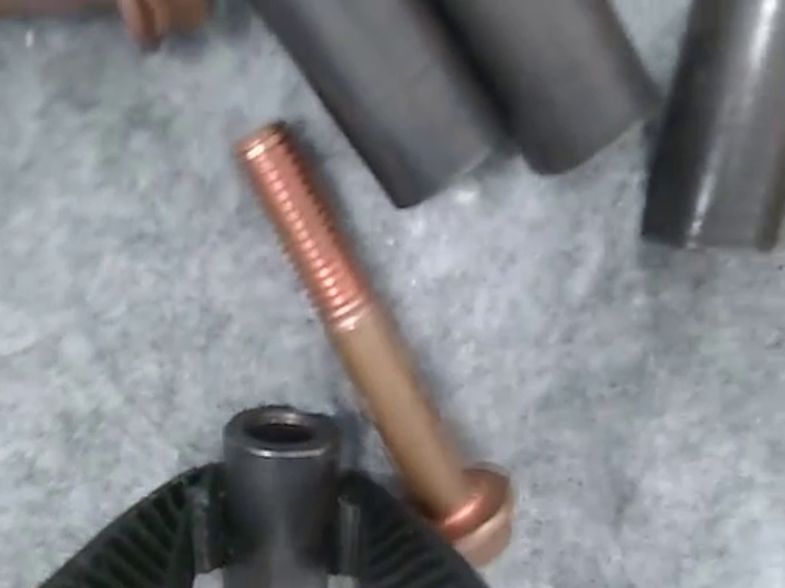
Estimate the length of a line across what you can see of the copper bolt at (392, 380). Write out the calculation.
True size ≈ 7.6 cm
Endpoints: (242, 143), (500, 551)
Size in the image = √((500 − 242)² + (551 − 143)²) = 483 px
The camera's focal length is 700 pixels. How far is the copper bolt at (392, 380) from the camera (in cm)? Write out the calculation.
Distance from the camera = focal length × true size ÷ size in the image = 700 × 7.6 ÷ 483 = 11.0 cm
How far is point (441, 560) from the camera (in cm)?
9.9
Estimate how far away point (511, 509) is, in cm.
11.5
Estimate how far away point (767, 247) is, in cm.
9.8
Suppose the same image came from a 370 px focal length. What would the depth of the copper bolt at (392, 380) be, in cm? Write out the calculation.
Distance from the camera = focal length × true size ÷ size in the image = 370 × 7.6 ÷ 483 = 5.8 cm
